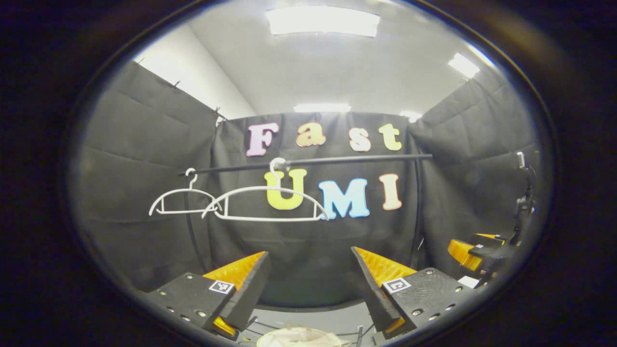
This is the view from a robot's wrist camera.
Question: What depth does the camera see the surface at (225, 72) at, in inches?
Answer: 68.6 in.

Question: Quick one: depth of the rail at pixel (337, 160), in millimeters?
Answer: 465 mm.

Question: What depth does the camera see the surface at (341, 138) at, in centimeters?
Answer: 125.3 cm.

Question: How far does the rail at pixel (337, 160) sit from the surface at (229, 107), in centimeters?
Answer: 237.5 cm.

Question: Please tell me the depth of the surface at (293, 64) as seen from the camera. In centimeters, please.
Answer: 180.2 cm.

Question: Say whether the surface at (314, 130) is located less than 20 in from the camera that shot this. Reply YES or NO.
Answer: NO.

